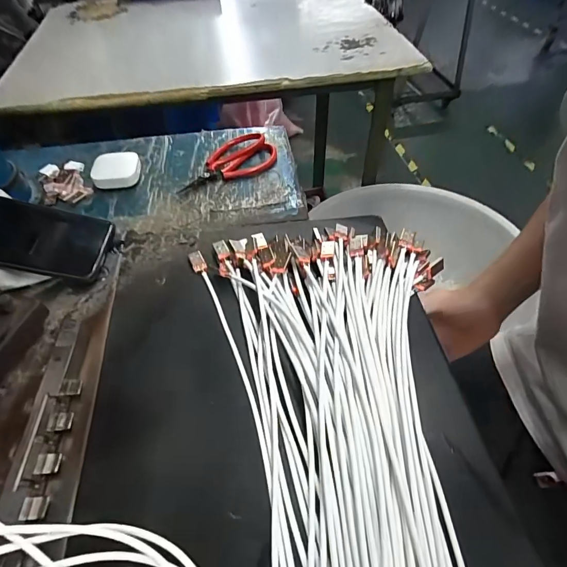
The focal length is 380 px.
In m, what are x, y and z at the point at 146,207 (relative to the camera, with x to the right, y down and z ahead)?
(-0.145, -0.080, 0.404)

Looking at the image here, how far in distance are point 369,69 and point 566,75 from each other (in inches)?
82.72

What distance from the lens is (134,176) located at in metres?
0.419

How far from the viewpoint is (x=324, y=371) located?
0.852 feet

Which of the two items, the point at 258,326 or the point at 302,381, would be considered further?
the point at 258,326

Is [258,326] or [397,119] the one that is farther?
[397,119]

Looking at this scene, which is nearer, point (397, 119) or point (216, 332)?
point (216, 332)

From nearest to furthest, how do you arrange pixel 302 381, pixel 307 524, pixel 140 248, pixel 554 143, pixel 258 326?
pixel 307 524
pixel 302 381
pixel 258 326
pixel 140 248
pixel 554 143

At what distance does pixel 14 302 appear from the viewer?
0.286 metres

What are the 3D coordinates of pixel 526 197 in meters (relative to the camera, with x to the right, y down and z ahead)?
(1.085, -0.386, 1.703)

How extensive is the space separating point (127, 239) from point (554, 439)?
1.541 feet

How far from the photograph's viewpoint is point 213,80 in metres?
1.393

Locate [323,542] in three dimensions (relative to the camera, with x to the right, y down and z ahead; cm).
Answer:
(2.2, 14.2, 20.9)

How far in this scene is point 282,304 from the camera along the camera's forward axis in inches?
11.69

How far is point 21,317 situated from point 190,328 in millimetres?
123

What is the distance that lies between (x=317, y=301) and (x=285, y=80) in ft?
1.744

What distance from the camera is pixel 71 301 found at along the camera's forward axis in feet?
1.070

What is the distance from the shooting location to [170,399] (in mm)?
278

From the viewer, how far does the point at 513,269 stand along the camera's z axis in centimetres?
40.1

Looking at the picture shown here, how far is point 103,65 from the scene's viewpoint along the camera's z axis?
118.3 cm

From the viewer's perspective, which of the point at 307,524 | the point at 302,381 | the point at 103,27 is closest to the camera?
the point at 307,524

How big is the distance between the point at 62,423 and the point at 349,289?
22.4 cm

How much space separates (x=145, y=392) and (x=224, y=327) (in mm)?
75
